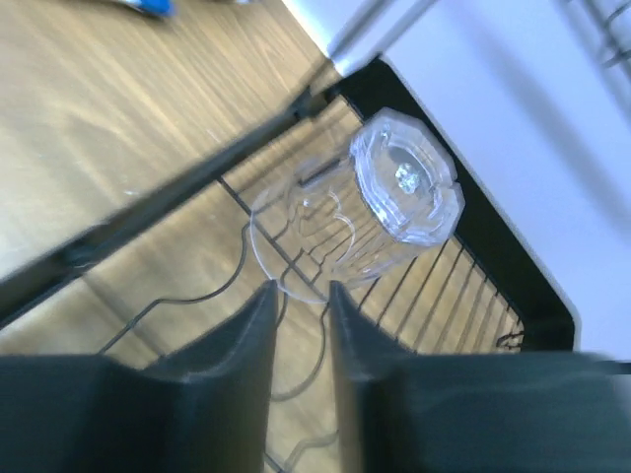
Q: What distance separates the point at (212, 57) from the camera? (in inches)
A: About 11.3 inches.
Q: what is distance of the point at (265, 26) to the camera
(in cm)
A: About 33.3 centimetres.
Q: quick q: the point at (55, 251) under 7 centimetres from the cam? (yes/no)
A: No.
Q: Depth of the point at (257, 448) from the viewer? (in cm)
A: About 10.0 centimetres.
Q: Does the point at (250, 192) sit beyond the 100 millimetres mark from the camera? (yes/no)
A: Yes.
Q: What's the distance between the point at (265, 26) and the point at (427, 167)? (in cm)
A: About 23.1 centimetres.
